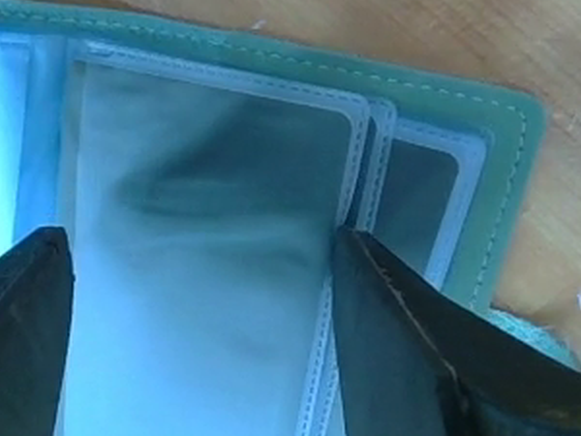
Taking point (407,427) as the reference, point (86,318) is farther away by 7.7 centimetres.
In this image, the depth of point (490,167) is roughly 15.3 centimetres.
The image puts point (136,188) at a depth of 15.7 centimetres.
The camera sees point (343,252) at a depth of 13.4 centimetres.
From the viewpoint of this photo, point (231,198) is 15.5 centimetres away.
